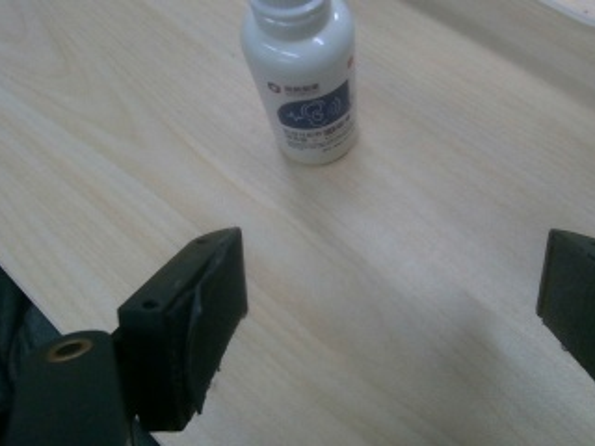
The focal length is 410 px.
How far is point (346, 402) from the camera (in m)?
0.119
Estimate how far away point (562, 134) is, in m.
0.149
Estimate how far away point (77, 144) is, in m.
0.152
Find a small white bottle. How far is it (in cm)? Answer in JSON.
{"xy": [298, 32], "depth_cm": 9.7}
